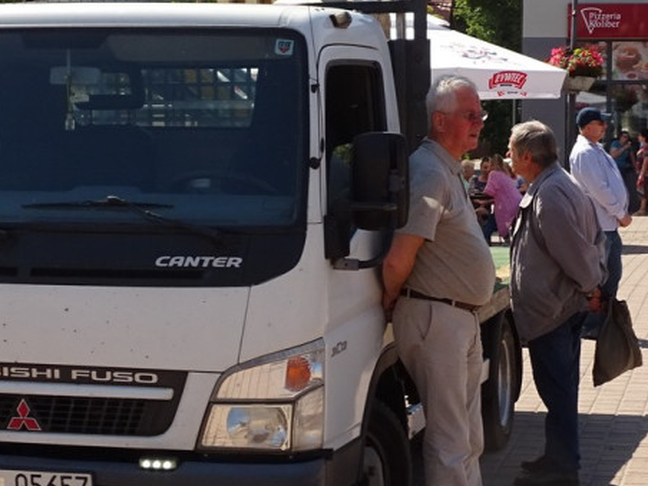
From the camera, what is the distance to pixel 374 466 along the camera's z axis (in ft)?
23.3

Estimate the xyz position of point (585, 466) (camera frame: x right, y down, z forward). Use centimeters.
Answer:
(141, 120, 965)

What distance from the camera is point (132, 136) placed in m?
6.36

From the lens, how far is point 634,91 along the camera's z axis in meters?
37.9

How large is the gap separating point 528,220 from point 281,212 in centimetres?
284

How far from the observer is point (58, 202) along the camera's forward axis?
244 inches

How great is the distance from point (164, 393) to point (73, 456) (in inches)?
15.9

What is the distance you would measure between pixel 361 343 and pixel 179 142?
3.42 ft

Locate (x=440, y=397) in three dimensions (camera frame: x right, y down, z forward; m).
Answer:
(0.45, 0.60, 6.89)

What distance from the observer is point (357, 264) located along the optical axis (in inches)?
259

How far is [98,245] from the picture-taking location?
6.10 m

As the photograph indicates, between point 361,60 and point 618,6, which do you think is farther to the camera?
point 618,6

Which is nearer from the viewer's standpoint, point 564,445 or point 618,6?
point 564,445

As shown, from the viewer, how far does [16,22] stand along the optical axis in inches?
261

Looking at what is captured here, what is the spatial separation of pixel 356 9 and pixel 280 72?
124 centimetres

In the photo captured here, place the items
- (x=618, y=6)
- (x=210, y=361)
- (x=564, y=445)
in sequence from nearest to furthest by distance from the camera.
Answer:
1. (x=210, y=361)
2. (x=564, y=445)
3. (x=618, y=6)

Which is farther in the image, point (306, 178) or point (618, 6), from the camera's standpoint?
point (618, 6)

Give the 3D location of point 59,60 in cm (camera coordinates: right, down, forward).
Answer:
(-99, -68, 652)

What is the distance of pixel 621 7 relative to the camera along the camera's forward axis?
37.8m

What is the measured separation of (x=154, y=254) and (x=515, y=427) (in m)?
5.38

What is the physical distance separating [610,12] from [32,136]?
3254 centimetres

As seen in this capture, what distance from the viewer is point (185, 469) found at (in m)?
6.05

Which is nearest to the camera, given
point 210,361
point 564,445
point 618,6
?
point 210,361
